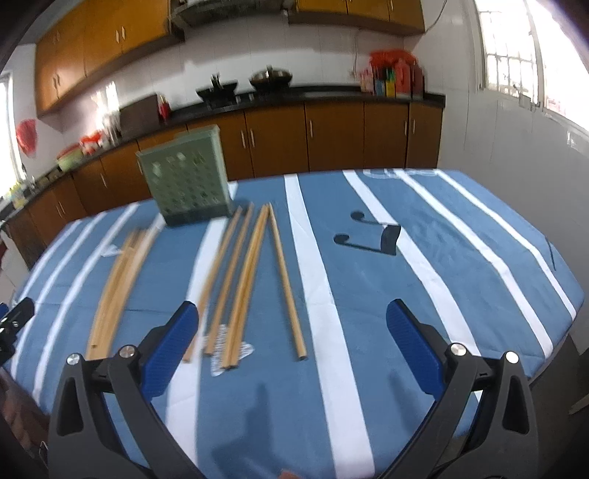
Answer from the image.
- Is pixel (166, 69) in front of pixel (281, 221), as seen from the camera? (Y/N)
- N.
- How far is the green perforated utensil holder at (186, 180) from where the picture was taken (mm)?
- It's roughly 316 mm from the lens.
- Estimate how far pixel (194, 366) lies from the green perforated utensil holder at (186, 180) in the physical scene. Answer in mm.
- Roughly 267 mm in a straight line.
